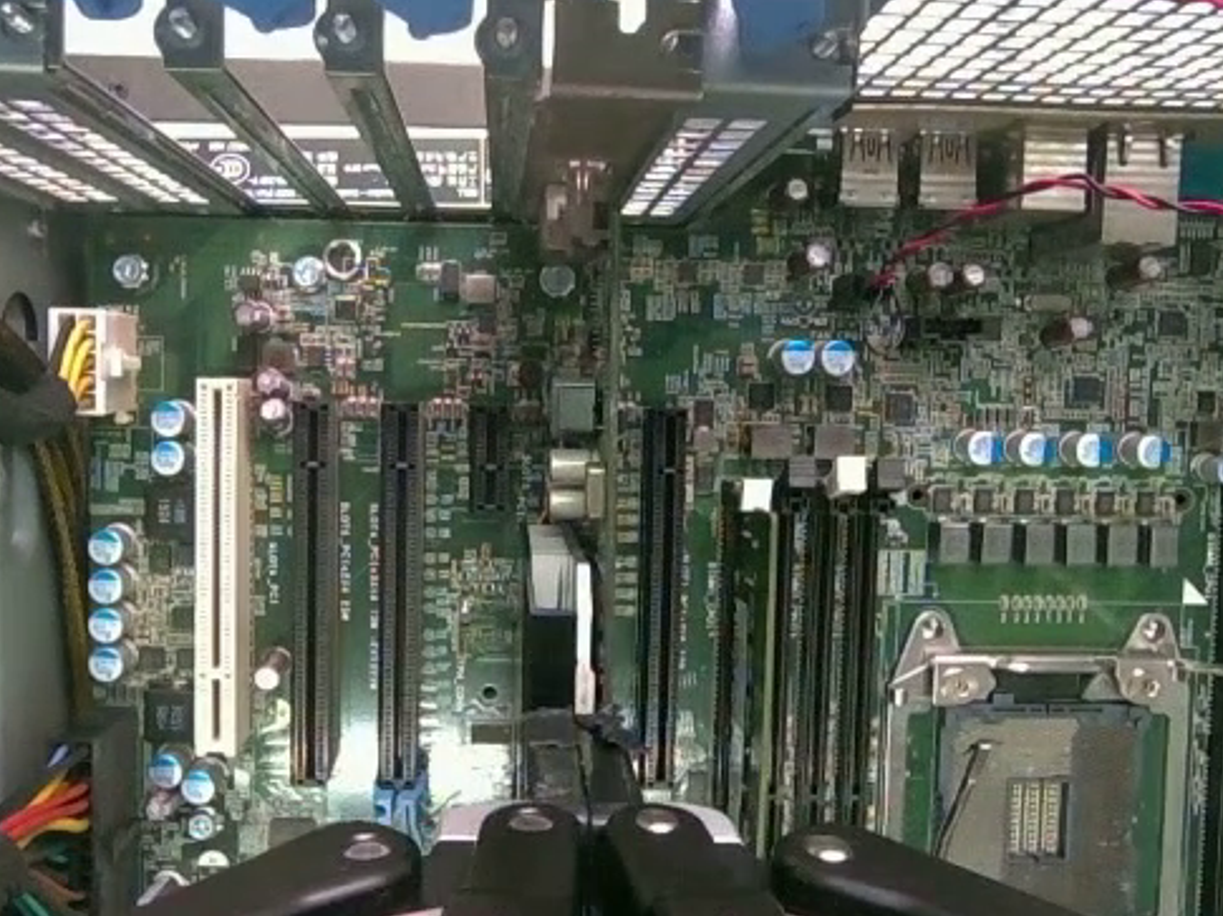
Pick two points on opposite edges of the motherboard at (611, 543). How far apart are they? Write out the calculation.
True span: about 27.4 cm
Edge pixels: (92, 509), (1216, 583)
Span in pixels = sqrt((1216 - 92)^2 + (583 - 509)^2) = 1126 px
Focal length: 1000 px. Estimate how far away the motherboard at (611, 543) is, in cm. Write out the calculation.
Distance from the camera = focal length * true span / span in pixels = 1000 * 27.4 / 1126 = 24.3 cm
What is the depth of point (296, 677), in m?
0.23
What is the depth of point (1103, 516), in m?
0.24
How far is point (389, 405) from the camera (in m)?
0.23
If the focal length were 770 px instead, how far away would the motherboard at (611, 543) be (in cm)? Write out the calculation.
Distance from the camera = focal length * true span / span in pixels = 770 * 27.4 / 1126 = 18.7 cm
